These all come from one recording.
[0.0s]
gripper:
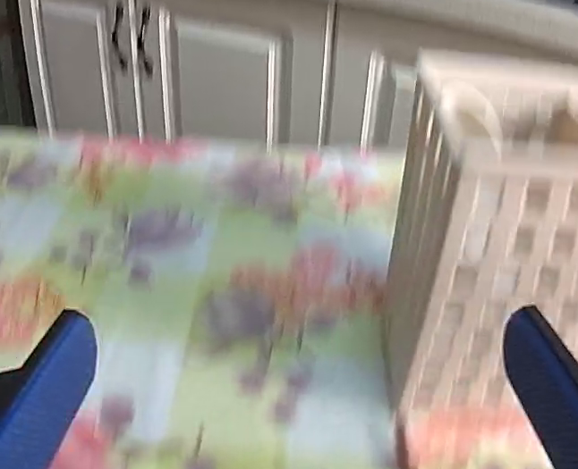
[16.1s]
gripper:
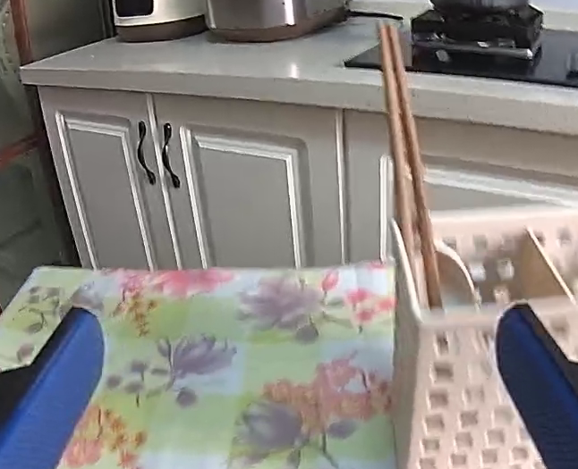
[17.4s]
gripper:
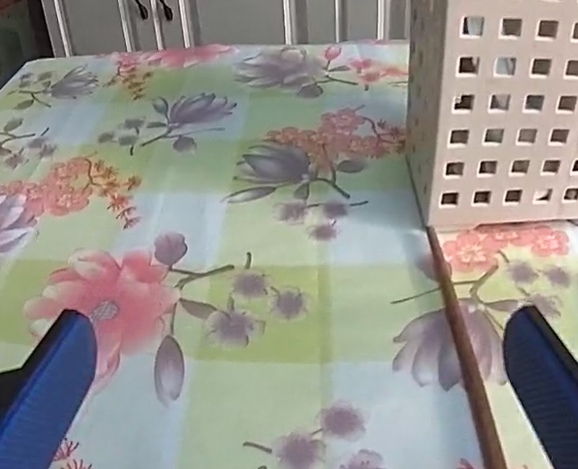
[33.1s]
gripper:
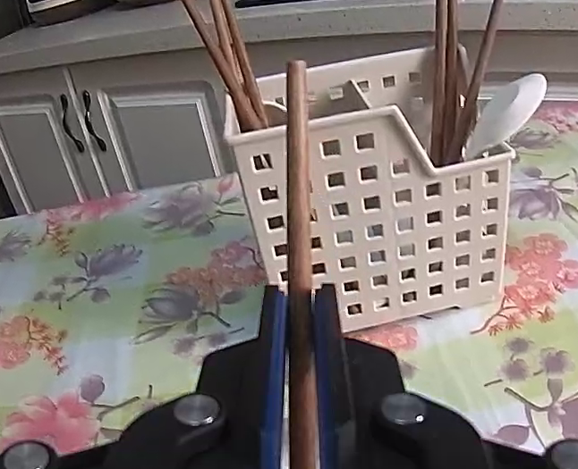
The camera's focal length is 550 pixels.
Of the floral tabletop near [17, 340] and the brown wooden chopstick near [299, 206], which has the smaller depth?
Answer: I'd say the brown wooden chopstick.
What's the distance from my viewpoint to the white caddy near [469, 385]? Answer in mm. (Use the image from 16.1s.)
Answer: Close to 234 mm.
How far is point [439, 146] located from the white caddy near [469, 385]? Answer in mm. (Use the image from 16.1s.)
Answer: My estimate is 555 mm.
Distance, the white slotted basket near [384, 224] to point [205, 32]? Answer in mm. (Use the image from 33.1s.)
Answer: About 149 mm, straight-line.
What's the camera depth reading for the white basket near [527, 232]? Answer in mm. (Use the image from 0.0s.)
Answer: 178 mm.
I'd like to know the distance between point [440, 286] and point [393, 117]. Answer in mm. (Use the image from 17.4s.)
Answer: About 158 mm, straight-line.
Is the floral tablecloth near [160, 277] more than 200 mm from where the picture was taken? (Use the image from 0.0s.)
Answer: yep
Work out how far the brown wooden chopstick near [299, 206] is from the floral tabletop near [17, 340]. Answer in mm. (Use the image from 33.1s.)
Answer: It comes to 334 mm.
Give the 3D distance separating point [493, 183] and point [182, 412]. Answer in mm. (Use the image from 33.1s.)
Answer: Roughly 252 mm in a straight line.
